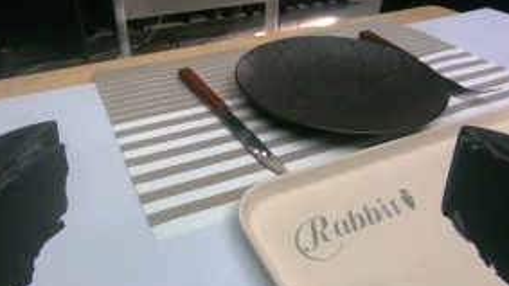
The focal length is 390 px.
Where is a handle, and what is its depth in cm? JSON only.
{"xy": [189, 78], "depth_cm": 42.6}
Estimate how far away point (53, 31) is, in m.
1.716
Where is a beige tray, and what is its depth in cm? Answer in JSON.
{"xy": [396, 281], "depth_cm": 22.6}
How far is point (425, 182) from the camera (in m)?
0.294
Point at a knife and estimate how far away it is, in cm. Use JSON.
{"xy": [252, 144], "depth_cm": 33.7}
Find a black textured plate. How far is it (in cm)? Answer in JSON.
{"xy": [335, 83], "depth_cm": 41.5}
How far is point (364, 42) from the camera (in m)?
0.471
